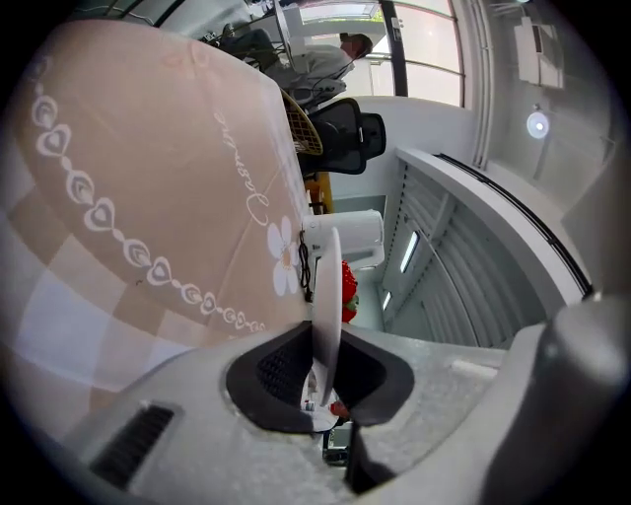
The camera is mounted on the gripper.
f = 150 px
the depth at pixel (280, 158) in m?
0.316 metres.
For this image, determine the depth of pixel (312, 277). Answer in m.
0.543 metres.
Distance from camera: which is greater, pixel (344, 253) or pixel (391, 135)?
Pixel (391, 135).
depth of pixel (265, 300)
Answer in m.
0.209 metres.
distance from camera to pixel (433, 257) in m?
2.567 metres.
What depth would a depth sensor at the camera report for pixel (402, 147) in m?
2.828 metres.
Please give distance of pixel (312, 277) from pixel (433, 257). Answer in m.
3.143 metres.
